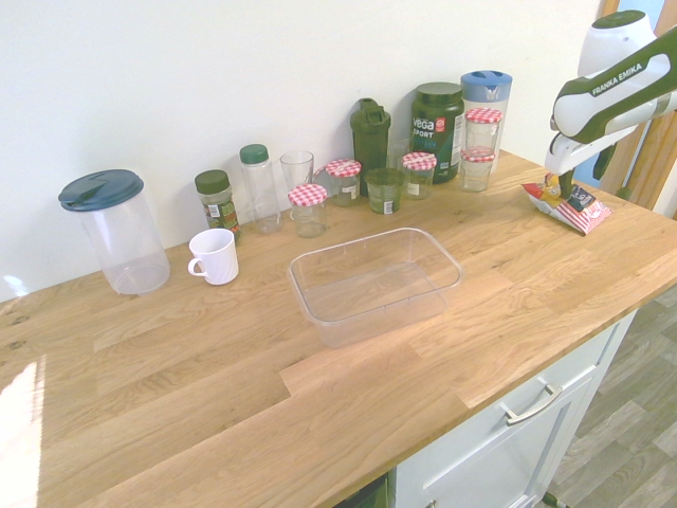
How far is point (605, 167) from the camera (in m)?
0.867
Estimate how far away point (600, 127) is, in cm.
60.1
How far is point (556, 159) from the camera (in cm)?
77.5
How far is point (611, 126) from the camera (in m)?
0.611
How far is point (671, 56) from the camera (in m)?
0.459
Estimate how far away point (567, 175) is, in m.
0.828
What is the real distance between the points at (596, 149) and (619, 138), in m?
0.056
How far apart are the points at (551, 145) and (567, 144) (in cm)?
2.5
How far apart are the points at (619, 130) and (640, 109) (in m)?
0.037
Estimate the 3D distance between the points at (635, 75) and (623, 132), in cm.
35.0
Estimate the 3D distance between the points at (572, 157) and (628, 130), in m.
0.135
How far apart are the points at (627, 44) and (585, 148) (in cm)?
20.0
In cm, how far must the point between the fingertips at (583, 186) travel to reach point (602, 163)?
5.6
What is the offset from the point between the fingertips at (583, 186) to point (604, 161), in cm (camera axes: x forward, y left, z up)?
-3.3, -2.4, 4.6
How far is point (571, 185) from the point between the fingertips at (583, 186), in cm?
6.3
